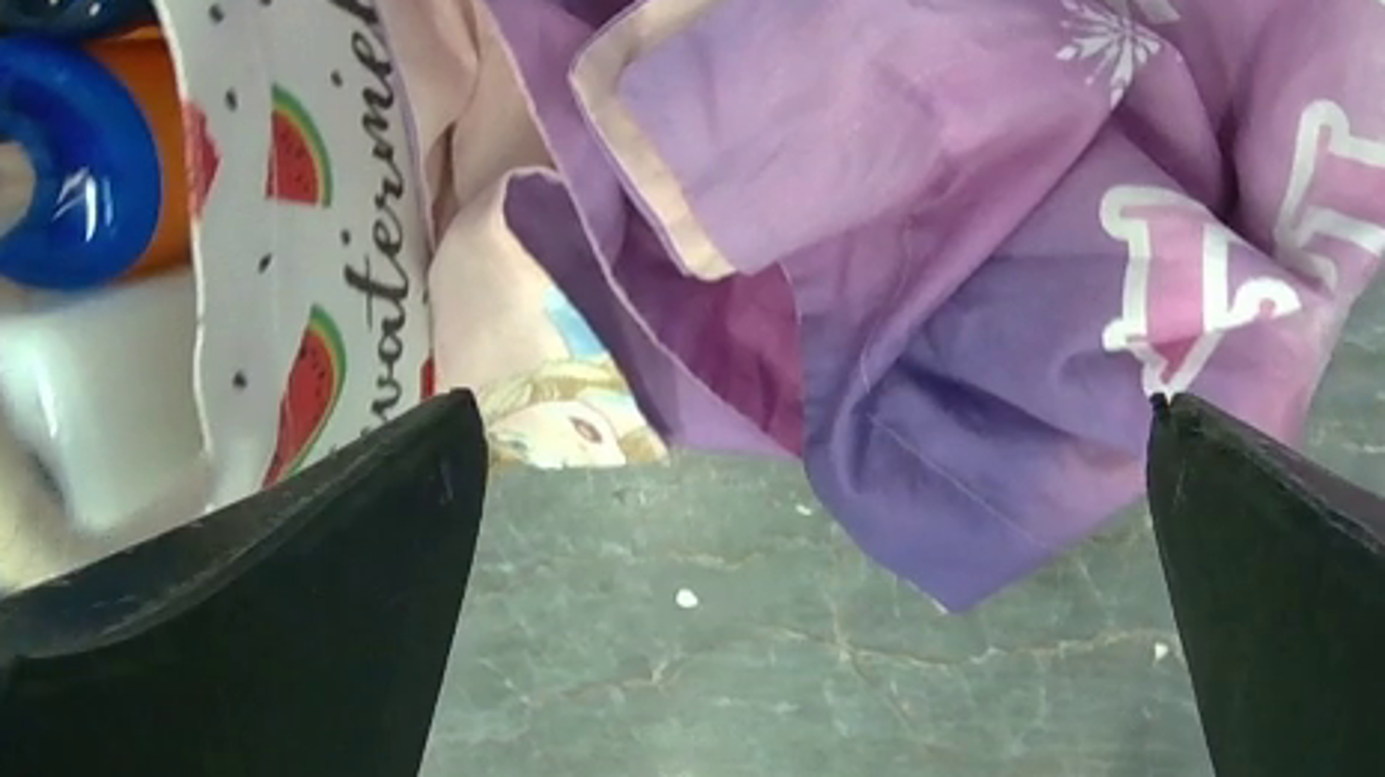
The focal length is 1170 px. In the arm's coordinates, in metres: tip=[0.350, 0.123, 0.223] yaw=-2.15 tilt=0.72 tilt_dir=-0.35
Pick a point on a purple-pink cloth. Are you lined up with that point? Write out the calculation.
Purple-pink cloth: at (1064, 34)
Where the gripper would land if lowered vertically: (933, 252)
Offset right in the image ≈ 0.032 m
Offset up in the image ≈ 0.055 m
Image right, in the arm's axes = (cos(yaw), sin(yaw)) = (cos(-2.15), sin(-2.15)) = (-0.547, -0.837)
Image up, in the arm's axes = (-sin(yaw), cos(yaw)) = (0.837, -0.547)
Move = offset right × image right + offset up × image up = 0.032 × (-0.547, -0.837) + 0.055 × (0.837, -0.547) = (0.029, -0.057) m
Goal = tip + move = (0.350, 0.123) + (0.029, -0.057) = (0.379, 0.066) m
Length of the move = √(0.029² + (-0.057)²) = 0.064 m
Lined up (within 0.02 m)? 0.064 ≥ 0.02, so no
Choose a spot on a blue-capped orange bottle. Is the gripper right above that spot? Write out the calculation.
Blue-capped orange bottle: at (126, 150)
Where the gripper would land if lowered vertically: (933, 252)
Offset right in the image ≈ -0.165 m
Offset up in the image ≈ 0.031 m
Image right, in the arm's axes = (cos(yaw), sin(yaw)) = (cos(-2.15), sin(-2.15)) = (-0.547, -0.837)
Image up, in the arm's axes = (-sin(yaw), cos(yaw)) = (0.837, -0.547)
Move = offset right × image right + offset up × image up = -0.165 × (-0.547, -0.837) + 0.031 × (0.837, -0.547) = (0.116, 0.121) m
Goal = tip + move = (0.350, 0.123) + (0.116, 0.121) = (0.466, 0.244) m
Length of the move = √(0.116² + 0.121²) = 0.168 m
Lined up (within 0.02 m)? 0.168 ≥ 0.02, so no
